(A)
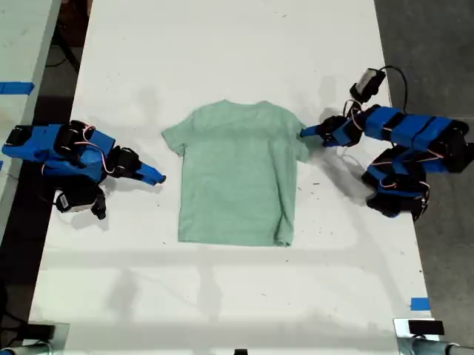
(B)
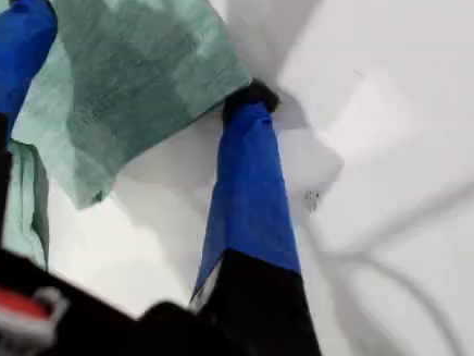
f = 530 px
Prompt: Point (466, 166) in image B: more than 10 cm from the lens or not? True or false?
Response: true

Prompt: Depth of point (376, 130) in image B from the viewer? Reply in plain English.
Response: It's about 18.3 cm away.

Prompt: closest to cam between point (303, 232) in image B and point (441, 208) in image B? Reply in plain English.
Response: Point (441, 208) in image B is nearer.

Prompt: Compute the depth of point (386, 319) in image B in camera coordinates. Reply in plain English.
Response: Around 20.6 cm.

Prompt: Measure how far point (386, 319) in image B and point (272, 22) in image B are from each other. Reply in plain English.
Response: The distance is about 11.8 cm.

